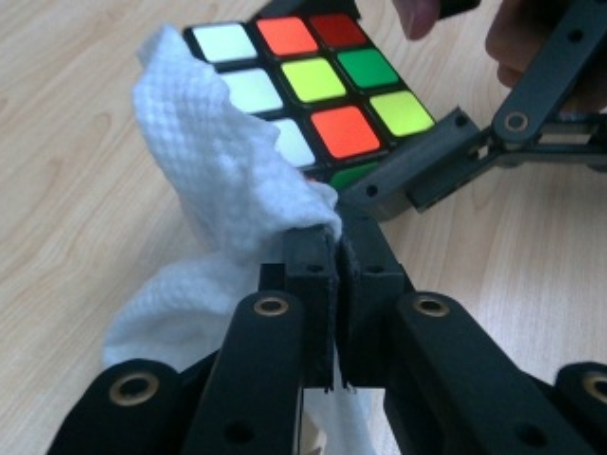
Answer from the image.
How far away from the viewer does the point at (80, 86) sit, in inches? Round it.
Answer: 10 in
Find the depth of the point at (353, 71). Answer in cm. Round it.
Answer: 12 cm
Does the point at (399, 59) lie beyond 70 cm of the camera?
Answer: no
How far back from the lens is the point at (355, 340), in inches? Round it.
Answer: 3 in
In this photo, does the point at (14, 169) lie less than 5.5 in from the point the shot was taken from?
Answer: no
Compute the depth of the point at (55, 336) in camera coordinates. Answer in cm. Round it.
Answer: 17 cm
